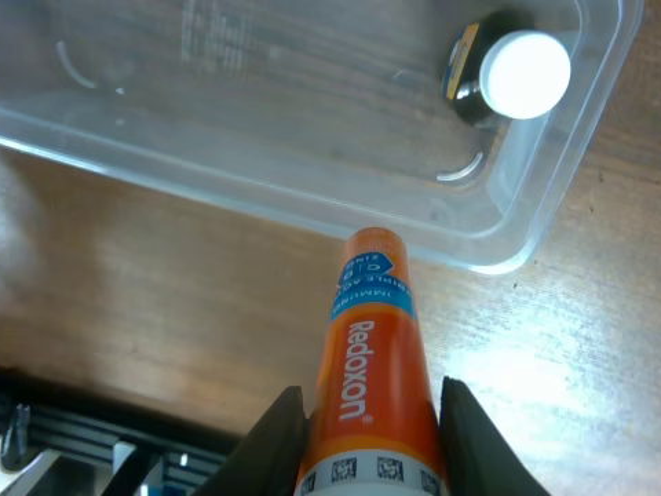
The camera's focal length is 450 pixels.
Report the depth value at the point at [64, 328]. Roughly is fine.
about 402 mm
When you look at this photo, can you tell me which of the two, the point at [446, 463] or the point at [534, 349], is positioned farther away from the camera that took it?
the point at [534, 349]
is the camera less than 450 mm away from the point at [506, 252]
yes
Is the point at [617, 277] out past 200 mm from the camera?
yes
